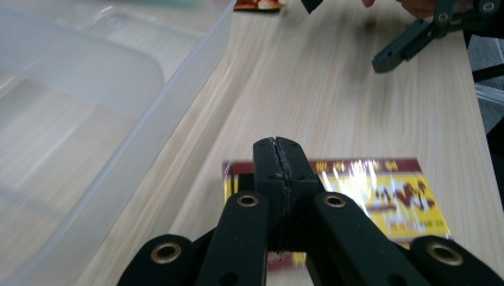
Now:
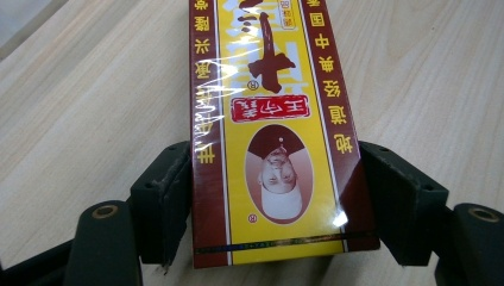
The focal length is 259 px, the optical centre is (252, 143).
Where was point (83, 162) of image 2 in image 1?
out of view
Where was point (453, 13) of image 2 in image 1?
[426, 147]
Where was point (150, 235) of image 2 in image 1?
on the gripper
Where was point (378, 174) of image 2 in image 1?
on the gripper
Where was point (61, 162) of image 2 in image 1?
out of view
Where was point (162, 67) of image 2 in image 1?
hidden
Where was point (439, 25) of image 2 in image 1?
[420, 158]
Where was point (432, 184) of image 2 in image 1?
on the gripper
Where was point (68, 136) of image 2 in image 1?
out of view
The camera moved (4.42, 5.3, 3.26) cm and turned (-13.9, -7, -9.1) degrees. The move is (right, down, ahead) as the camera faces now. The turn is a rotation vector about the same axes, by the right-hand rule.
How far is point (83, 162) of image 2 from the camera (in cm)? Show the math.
In image 1: out of view, so can't triangulate
Estimated depth ≈ 10.9 cm
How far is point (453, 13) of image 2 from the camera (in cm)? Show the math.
In image 1: (426, 147)
Lens distortion: small
Without the rotation = (426, 147) rotated by (13.9, 7, 9.1) degrees = (481, 114)
Parallax in y = 114 - 13 = 101 px
Pixels from centre = 114 - 143 = -29 px
Depth = (focal length × move down - pixels from centre × move ahead) / parallax = (259 × 5.3 - (-29) × 3.26) / 101 = (1372.7 - (-94.54)) / 101 = 1467.24 / 101 = 14.5 cm
